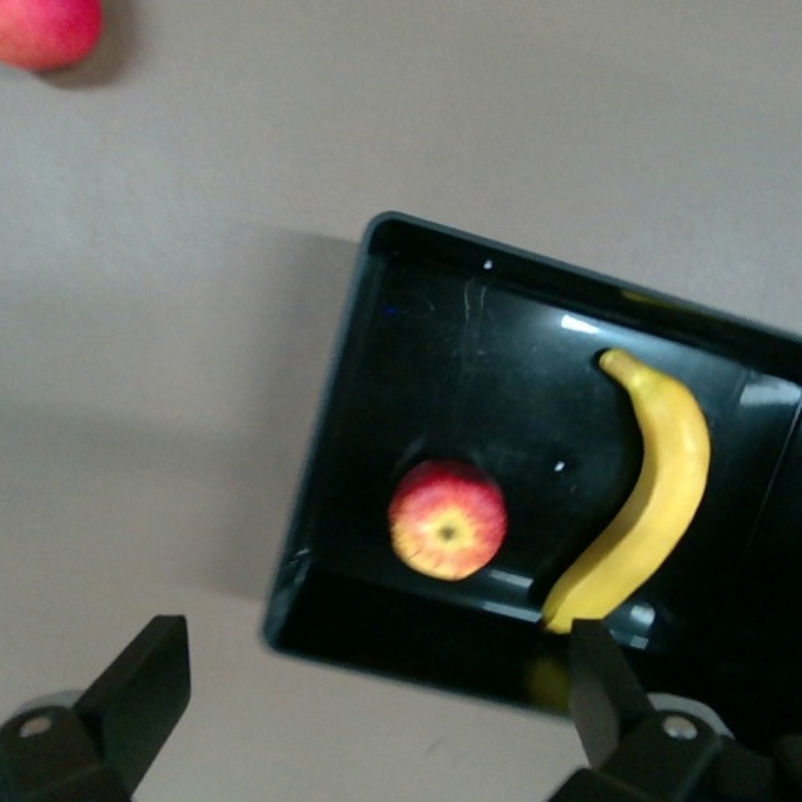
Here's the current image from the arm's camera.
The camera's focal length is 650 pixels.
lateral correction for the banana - right
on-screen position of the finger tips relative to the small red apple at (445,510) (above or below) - below
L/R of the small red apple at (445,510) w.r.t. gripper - right
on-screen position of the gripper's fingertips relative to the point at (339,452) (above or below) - below
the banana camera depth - 16.0 inches
